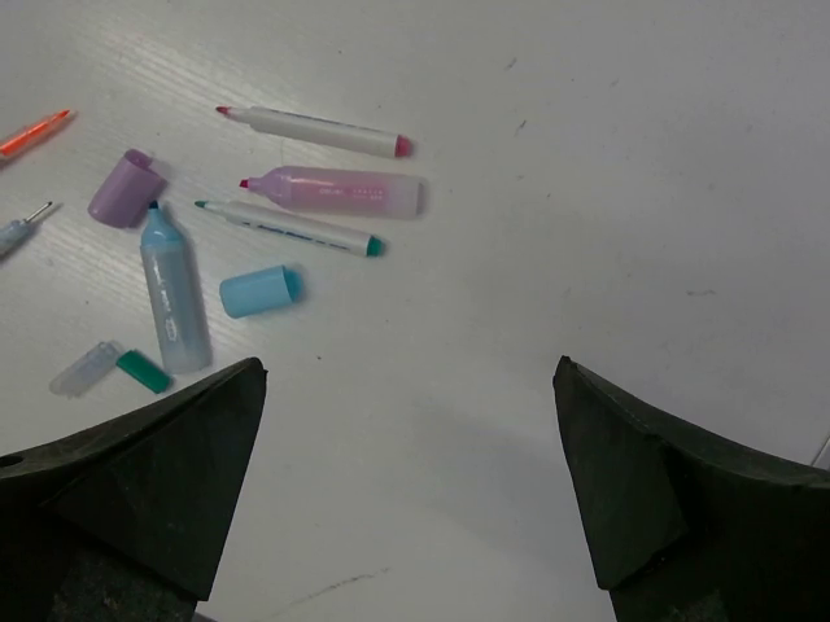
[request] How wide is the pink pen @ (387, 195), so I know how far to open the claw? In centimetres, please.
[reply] 2.4
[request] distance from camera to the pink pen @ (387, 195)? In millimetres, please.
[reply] 297
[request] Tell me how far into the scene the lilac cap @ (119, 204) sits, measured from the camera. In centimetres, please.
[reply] 28.8
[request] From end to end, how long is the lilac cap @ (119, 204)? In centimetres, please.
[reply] 4.4
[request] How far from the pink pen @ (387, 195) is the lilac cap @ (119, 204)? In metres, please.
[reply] 0.152
